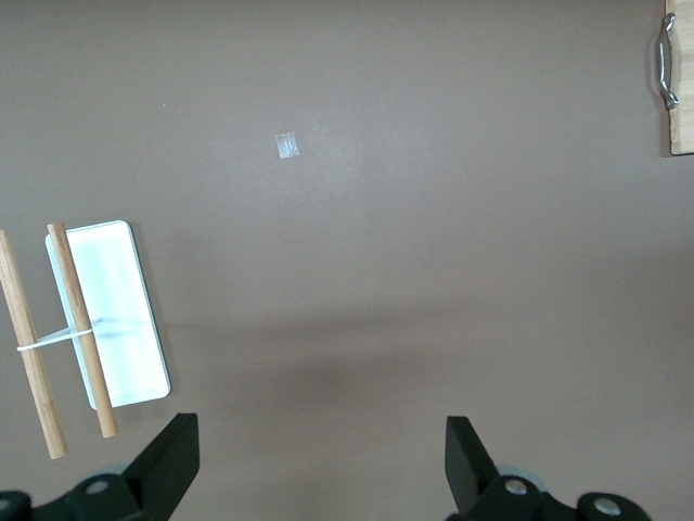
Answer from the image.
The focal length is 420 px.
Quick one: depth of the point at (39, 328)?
About 0.551 metres
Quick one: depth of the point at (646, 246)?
About 0.566 metres
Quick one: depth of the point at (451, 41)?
About 0.530 metres
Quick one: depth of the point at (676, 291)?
About 0.574 metres
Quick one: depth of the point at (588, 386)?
About 0.585 metres
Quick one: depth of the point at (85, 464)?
About 0.573 metres
